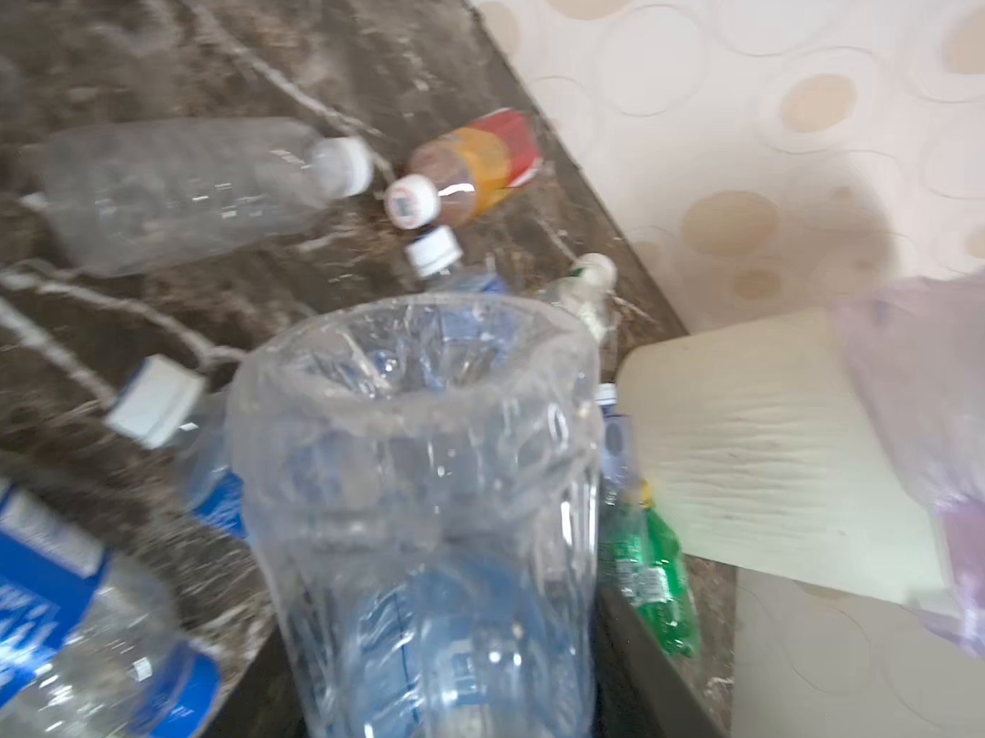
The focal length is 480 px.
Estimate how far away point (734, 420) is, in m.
0.42
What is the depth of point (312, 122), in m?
0.31
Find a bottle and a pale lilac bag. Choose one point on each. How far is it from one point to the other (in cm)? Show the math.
Bottle: pixel (163, 193), depth ~ 19.1 cm
Pale lilac bag: pixel (948, 356), depth ~ 32.2 cm
Difference across the image ~ 45.4 cm
Depth difference = 32.2 - 19.1 = 13.1 cm
Total distance = sqrt(difference across the image**2 + depth difference**2) = sqrt(45.4**2 + 13.1**2) = 47.3 cm
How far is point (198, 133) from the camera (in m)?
0.21
